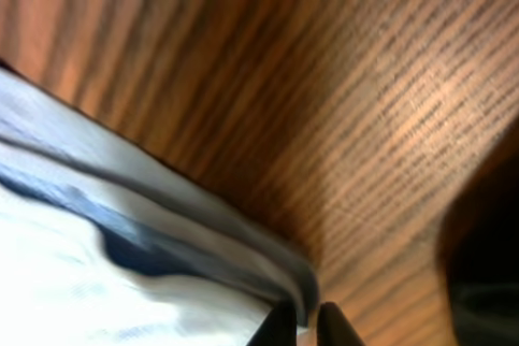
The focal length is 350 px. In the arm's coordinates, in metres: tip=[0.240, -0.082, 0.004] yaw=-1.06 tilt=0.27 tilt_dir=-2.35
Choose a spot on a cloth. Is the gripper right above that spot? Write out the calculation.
Cloth: pixel (126, 274)
Spot straight below the gripper: (302, 289)
Error right in the image ≈ -0.048 m
Error up in the image ≈ 0.009 m
Image right, in the arm's axes = (cos(yaw), sin(yaw)) = (cos(-1.06), sin(-1.06)) = (0.489, -0.872)
Image up, in the arm's axes = (-sin(yaw), cos(yaw)) = (0.872, 0.489)
Move = error right * image right + error up * image up = -0.048 * (0.489, -0.872) + 0.009 * (0.872, 0.489) = (-0.016, 0.046) m
Target = tip + move = (0.240, -0.082) + (-0.016, 0.046) = (0.224, -0.036) m
Length of the move = sqrt((-0.016)^2 + 0.046^2) = 0.049 m
Lined up (within 0.02 m)? 0.049 >= 0.02, so no
